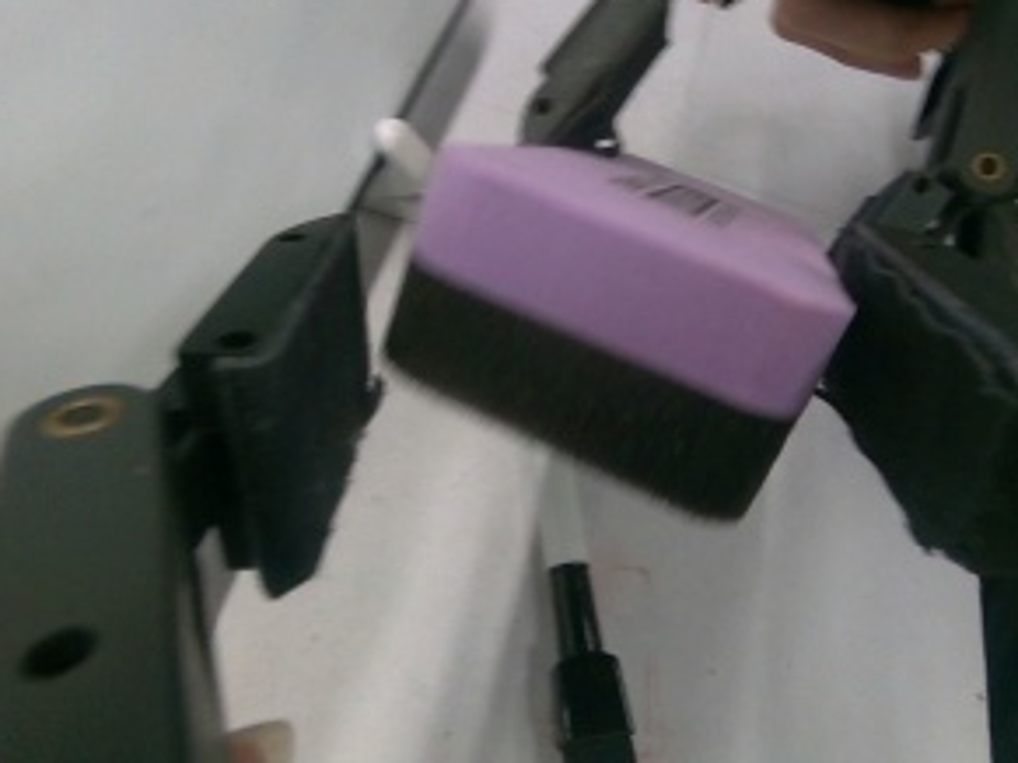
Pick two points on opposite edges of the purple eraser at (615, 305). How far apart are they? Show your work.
True size: about 5.5 cm
Edge pixels: (421, 211), (805, 398)
Apparent size = sqrt((805 - 421)^2 + (398 - 211)^2) = 427 px
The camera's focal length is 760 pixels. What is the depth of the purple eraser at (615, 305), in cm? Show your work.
Depth = focal length * true size / apparent size = 760 * 5.5 / 427 = 9.8 cm
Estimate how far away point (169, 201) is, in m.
0.162
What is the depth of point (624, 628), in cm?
18.7
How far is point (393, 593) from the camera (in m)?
0.183
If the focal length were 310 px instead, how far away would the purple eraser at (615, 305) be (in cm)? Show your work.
Depth = focal length * true size / apparent size = 310 * 5.5 / 427 = 4.0 cm
